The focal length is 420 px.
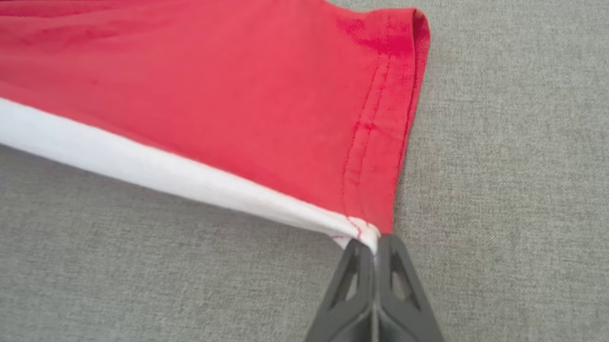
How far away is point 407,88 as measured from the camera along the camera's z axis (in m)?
0.175

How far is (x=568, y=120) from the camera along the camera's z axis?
5.97 inches

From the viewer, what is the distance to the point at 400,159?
157 mm

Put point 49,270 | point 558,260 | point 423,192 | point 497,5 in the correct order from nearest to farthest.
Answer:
point 558,260, point 423,192, point 49,270, point 497,5

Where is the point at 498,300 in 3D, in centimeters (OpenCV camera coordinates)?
(6.2, 4.2, 12.3)

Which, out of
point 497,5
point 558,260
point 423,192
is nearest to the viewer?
point 558,260

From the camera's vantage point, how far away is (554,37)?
0.180 meters

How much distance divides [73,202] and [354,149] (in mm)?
115

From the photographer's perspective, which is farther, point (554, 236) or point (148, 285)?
point (148, 285)

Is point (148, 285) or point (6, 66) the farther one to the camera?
point (6, 66)

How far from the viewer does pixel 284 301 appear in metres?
0.141

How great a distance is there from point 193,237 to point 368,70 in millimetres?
101

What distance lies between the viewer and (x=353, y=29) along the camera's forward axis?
0.199 metres

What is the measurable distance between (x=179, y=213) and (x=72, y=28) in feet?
0.403

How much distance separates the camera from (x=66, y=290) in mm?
165

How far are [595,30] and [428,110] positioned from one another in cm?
9.7

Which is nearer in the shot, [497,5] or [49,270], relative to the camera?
[49,270]

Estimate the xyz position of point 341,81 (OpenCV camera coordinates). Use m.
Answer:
(0.016, -0.039, 0.184)

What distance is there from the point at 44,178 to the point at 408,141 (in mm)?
153

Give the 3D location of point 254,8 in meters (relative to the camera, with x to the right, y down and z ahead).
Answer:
(-0.024, -0.081, 0.220)

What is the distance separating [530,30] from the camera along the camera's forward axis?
186 mm

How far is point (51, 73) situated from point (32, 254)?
86 mm

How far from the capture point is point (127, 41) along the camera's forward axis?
22.3 centimetres
